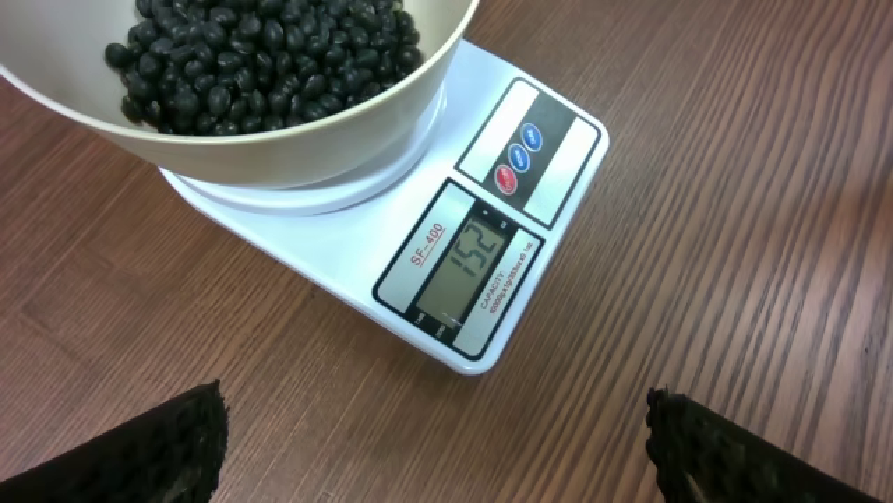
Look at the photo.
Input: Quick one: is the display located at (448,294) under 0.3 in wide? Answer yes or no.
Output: No
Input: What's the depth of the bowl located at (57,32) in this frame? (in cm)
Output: Looks like 16.5 cm.
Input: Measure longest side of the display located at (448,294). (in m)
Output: It comes to about 0.050 m.
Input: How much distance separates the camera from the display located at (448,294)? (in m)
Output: Maybe 0.203 m.
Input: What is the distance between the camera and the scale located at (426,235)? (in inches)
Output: 8.2 in from the camera.
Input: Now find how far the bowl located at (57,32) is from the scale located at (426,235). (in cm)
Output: Straight line: 15.8 cm.
